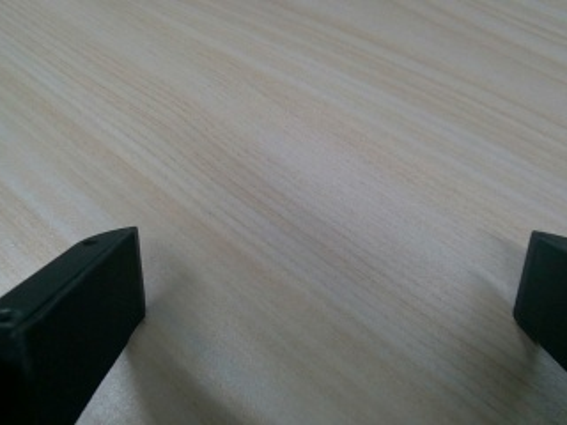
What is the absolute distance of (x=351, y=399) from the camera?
8.8 cm

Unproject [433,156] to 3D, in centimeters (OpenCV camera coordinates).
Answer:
(4.6, -1.7, 11.7)

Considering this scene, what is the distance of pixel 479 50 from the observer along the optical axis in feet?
0.452

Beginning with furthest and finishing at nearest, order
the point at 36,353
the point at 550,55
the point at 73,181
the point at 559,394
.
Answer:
the point at 550,55 > the point at 73,181 > the point at 559,394 > the point at 36,353

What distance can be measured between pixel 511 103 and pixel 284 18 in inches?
3.43

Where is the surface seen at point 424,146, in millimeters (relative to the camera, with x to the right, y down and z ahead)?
(44, -21, 119)

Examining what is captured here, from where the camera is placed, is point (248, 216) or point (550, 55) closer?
point (248, 216)

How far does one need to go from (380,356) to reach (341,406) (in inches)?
0.58

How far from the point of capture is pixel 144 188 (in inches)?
4.47

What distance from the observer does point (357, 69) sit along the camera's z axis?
134 mm

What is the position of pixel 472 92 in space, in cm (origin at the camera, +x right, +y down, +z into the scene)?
(6.4, -4.1, 12.9)

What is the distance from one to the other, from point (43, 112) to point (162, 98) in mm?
39

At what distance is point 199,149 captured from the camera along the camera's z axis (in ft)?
0.393

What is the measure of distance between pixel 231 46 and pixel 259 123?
0.122 feet

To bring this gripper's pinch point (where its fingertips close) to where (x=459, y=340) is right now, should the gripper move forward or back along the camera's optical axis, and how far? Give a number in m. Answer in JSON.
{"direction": "back", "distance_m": 0.019}

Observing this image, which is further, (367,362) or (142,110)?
(142,110)

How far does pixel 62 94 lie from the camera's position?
0.430 ft

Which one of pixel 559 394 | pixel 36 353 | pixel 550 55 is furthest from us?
pixel 550 55

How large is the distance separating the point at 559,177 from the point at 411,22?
78 millimetres

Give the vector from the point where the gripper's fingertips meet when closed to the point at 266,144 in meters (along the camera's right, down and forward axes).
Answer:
(-0.016, -0.028, 0.008)

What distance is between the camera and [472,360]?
91mm

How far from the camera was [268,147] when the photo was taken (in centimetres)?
12.0

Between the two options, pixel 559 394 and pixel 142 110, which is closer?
pixel 559 394

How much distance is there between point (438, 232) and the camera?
4.17 inches

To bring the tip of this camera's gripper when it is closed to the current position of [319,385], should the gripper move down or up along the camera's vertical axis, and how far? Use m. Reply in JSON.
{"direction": "down", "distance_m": 0.034}

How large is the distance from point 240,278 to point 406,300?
4.3 centimetres

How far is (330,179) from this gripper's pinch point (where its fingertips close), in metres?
0.017
